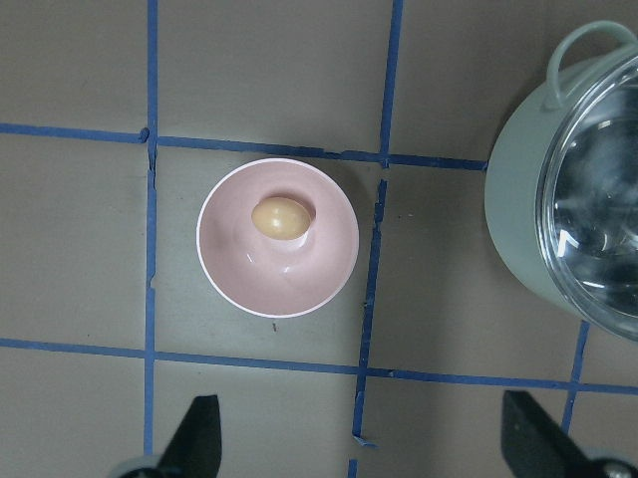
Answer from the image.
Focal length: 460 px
lens-to-pixel (222,81) distance = 46.0 cm
pixel (460,293) distance to camera = 49.9 cm
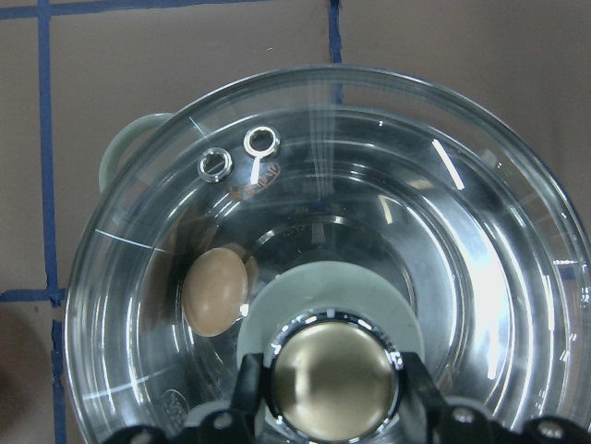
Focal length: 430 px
lens-to-pixel (292,385) distance = 13.5 cm
pixel (8,55) distance to camera = 35.5 cm
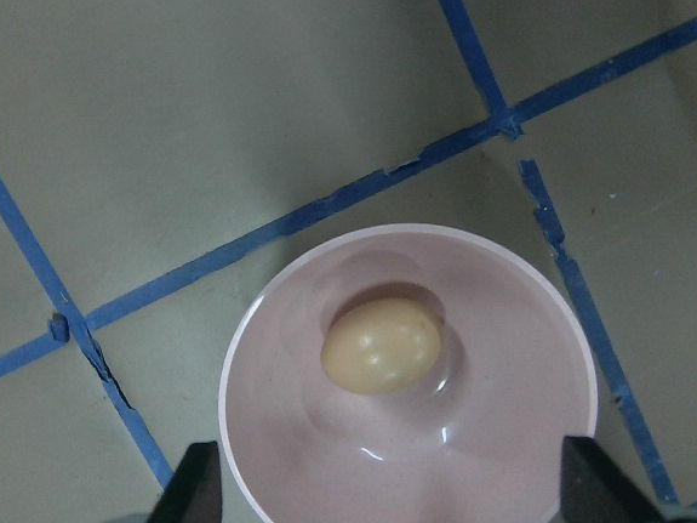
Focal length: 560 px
lens-to-pixel (273,504) distance = 23.3 cm
pixel (586,450) distance to camera = 13.7 cm
